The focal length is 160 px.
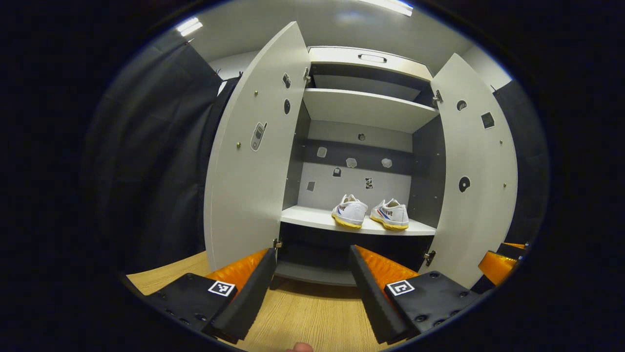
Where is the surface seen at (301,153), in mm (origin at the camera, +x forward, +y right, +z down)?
(618, -42, -119)

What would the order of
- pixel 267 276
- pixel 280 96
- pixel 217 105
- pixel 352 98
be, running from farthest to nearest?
pixel 217 105
pixel 352 98
pixel 280 96
pixel 267 276

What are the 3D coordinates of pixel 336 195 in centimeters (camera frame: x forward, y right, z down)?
(66.9, 10.7, 7.8)

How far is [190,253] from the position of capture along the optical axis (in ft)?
2.359

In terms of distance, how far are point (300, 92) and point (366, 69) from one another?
316mm

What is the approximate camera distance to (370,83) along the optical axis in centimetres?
53.0

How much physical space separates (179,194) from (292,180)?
2.498ft

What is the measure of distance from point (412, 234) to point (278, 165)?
16.46 inches

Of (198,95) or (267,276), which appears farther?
(198,95)

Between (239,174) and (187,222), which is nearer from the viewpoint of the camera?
(239,174)

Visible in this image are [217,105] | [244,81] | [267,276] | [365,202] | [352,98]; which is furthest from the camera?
[217,105]

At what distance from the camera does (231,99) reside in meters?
0.154

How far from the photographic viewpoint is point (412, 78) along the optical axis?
1.266 ft

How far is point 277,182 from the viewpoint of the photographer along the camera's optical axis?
34.8cm

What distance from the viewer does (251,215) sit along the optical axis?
24.4 cm

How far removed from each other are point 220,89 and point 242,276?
4.710 feet

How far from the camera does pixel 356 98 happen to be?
17.78 inches

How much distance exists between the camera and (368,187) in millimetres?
649

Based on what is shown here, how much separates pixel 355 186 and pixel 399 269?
0.584m

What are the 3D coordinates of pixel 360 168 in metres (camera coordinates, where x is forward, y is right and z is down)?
(0.657, 0.212, -0.052)

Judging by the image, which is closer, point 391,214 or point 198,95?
point 391,214

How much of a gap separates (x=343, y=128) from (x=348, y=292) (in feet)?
2.771

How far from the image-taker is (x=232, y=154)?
174 mm
